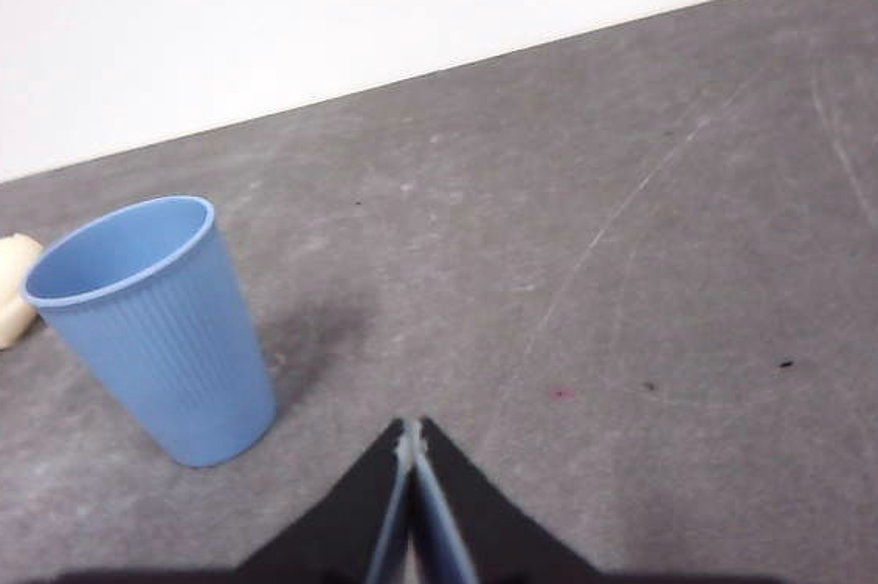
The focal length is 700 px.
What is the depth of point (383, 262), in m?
0.438
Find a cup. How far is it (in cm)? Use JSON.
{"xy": [137, 288], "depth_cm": 26.3}
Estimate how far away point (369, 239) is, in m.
0.469
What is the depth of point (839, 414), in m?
0.254
